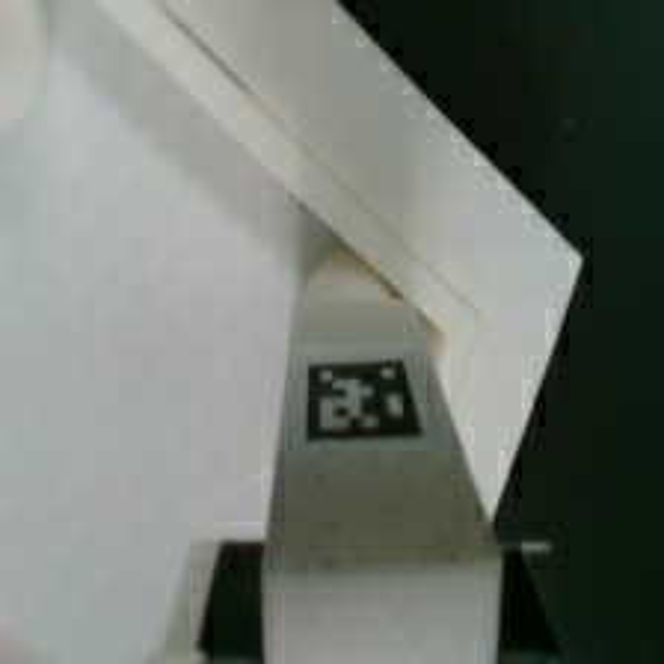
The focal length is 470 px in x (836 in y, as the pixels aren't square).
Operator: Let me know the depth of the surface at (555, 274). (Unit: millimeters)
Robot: Roughly 126 mm.
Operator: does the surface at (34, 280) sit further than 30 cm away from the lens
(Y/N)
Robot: N.
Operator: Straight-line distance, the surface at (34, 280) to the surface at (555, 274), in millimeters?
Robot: Roughly 151 mm.
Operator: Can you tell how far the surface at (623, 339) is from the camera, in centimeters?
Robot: Roughly 15.9 cm.
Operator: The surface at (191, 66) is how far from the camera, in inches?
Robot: Roughly 4.4 in.
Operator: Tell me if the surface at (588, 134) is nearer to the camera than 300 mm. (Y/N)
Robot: Y.
